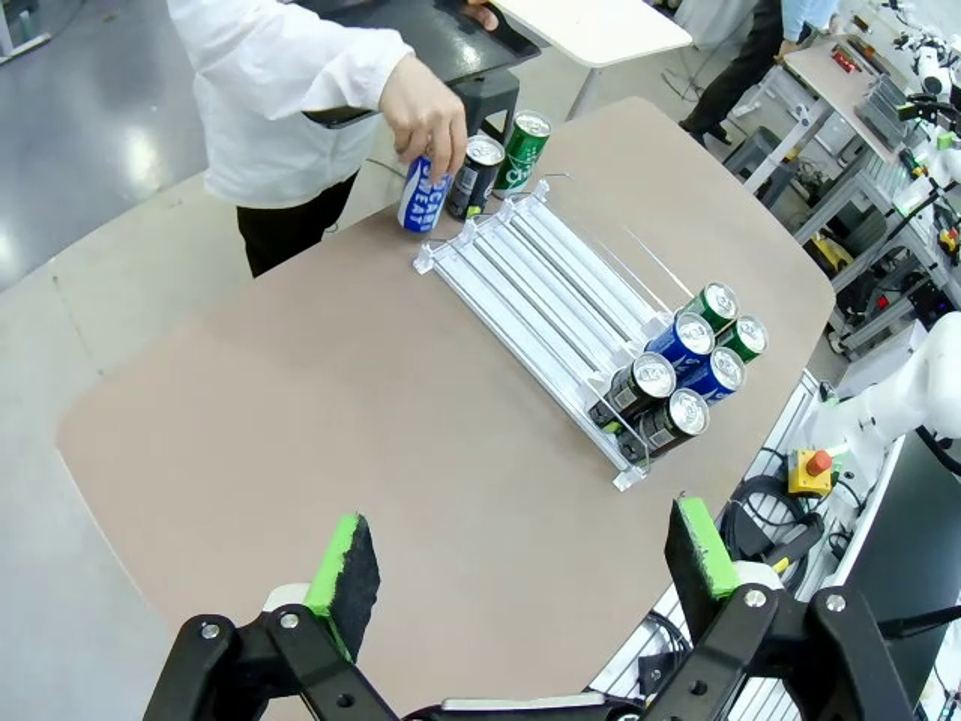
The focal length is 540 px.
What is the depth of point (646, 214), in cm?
84.1
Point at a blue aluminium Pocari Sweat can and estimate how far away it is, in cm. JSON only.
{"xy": [422, 202], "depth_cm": 62.6}
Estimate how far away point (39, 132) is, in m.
1.583
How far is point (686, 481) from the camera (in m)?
0.651
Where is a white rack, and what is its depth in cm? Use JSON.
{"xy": [562, 301], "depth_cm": 70.6}
